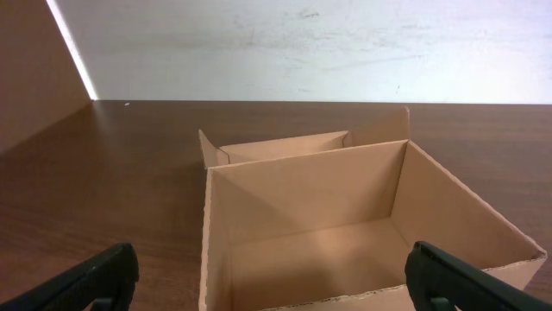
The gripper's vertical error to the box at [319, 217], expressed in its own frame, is 11.5 cm down.
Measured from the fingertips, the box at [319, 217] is 20.8 cm away.
